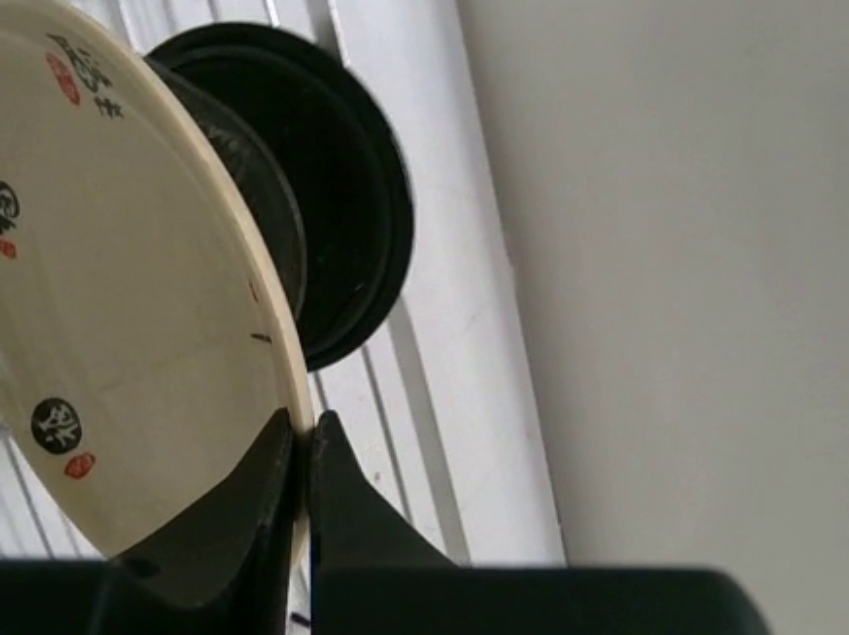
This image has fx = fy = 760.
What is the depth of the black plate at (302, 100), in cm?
30.2
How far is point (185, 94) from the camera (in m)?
0.246
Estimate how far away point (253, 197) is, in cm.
25.1
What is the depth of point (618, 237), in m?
0.584
